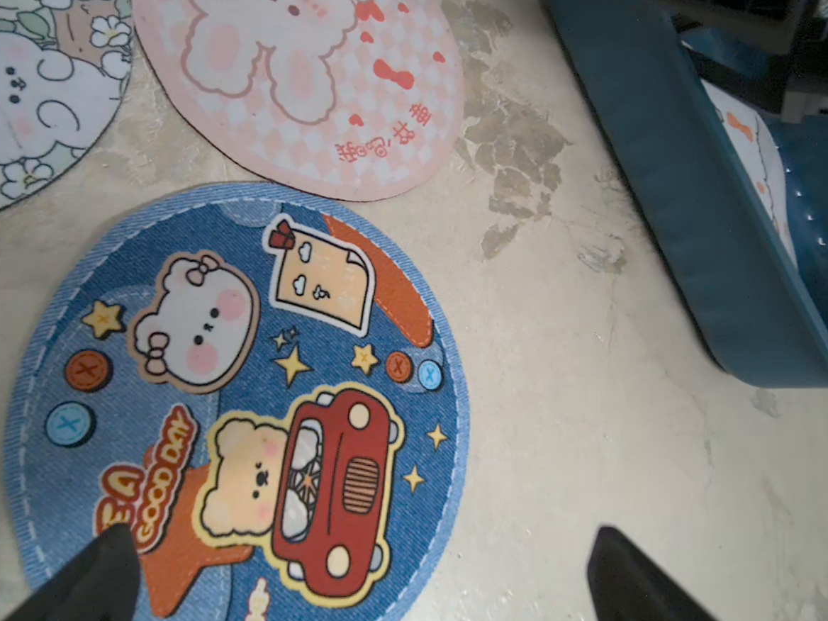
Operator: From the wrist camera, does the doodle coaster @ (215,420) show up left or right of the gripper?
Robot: left
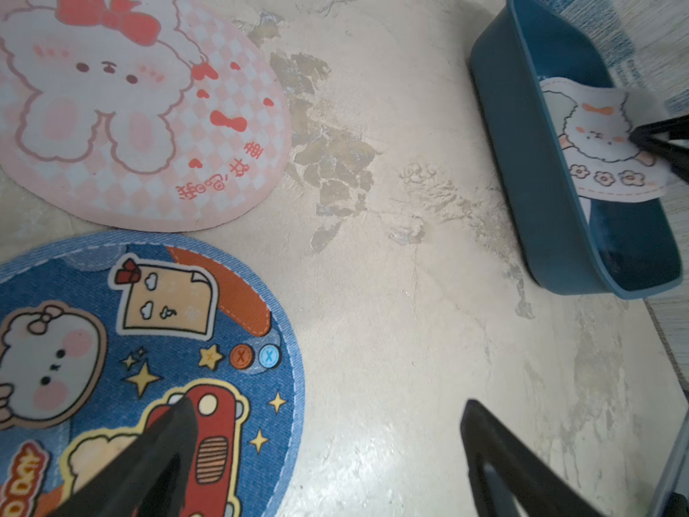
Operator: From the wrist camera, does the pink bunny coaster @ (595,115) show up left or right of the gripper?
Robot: right
